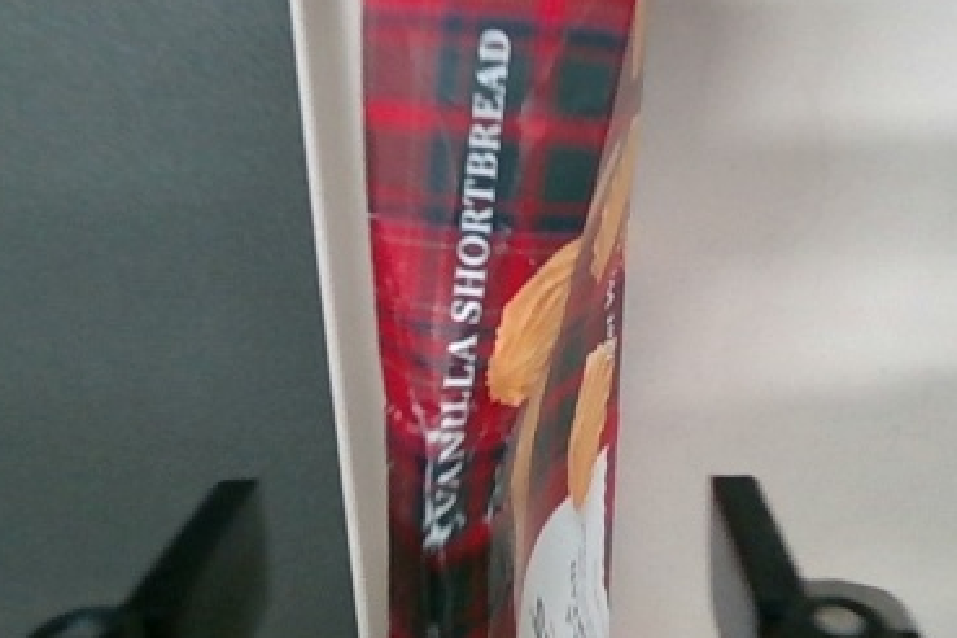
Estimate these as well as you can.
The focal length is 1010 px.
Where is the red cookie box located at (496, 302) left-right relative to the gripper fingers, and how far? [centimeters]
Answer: Right 0.4cm
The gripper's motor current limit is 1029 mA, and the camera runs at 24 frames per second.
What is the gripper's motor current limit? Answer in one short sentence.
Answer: The motor current limit is 1029 mA.
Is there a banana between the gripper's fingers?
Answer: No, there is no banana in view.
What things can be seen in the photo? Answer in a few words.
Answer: A red tartan shortbread package, black gripper fingers, and grey and pale surfaces.
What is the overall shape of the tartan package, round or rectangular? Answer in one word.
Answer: Rectangular
